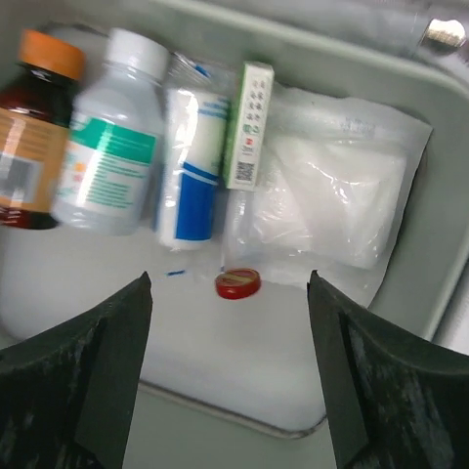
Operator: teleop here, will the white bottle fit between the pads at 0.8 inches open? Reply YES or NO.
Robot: NO
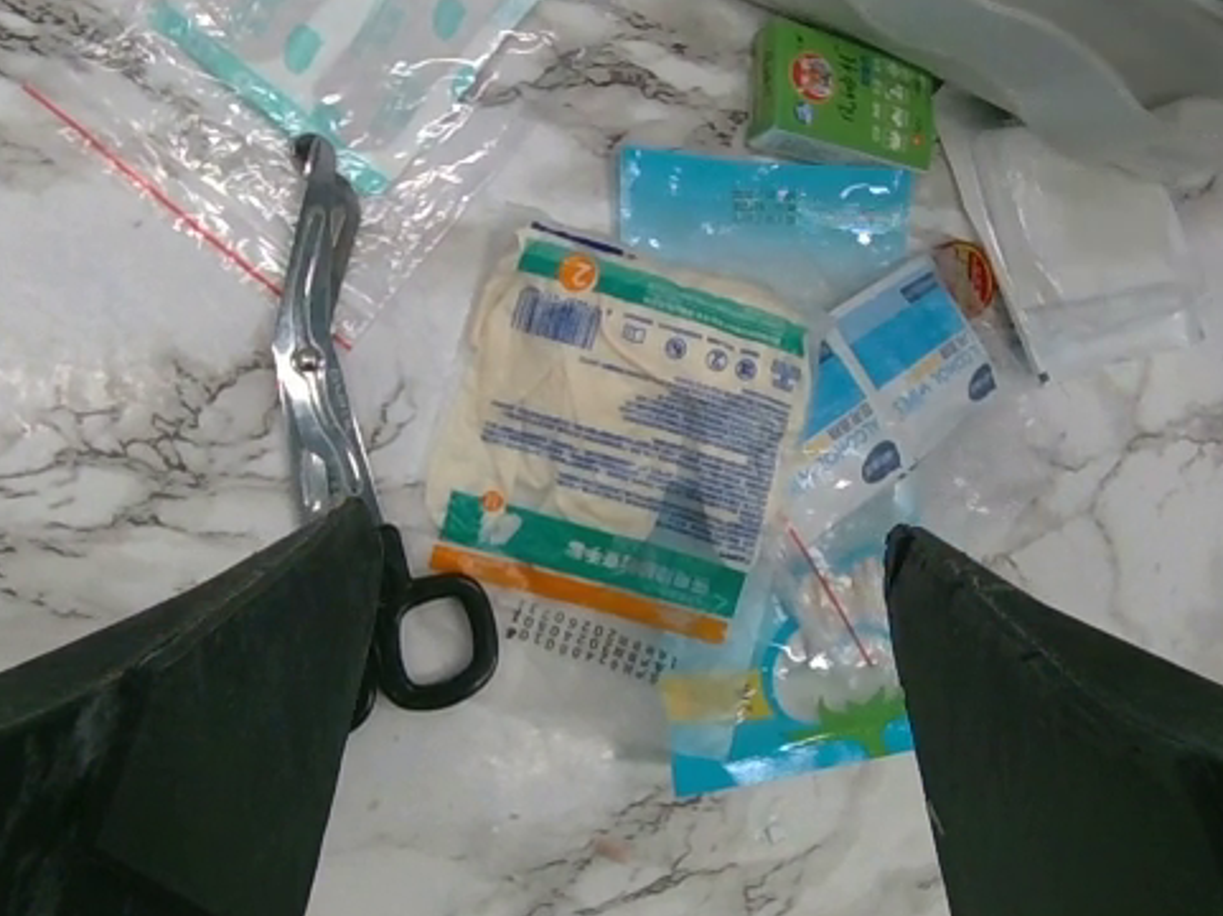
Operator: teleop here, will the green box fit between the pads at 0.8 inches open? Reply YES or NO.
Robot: NO
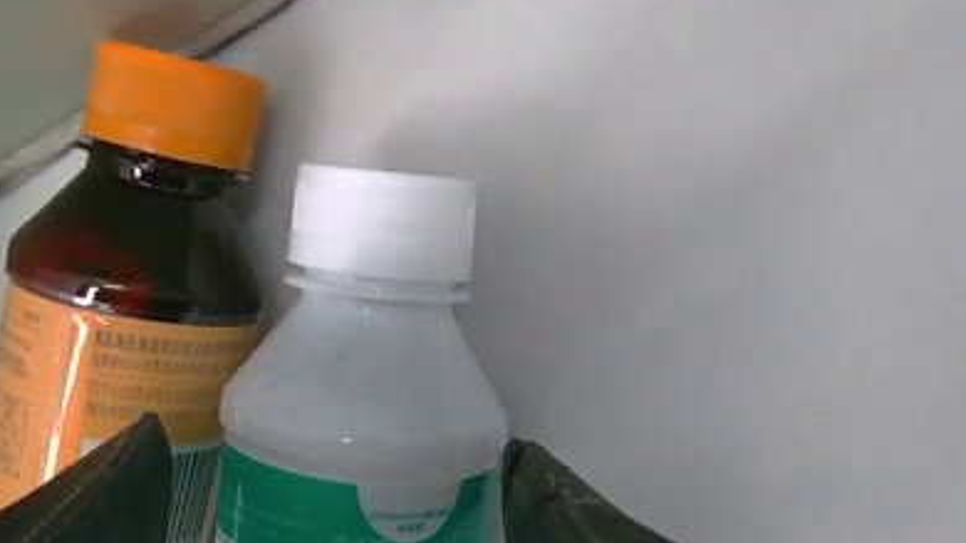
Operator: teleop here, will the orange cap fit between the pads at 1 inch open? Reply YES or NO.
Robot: YES
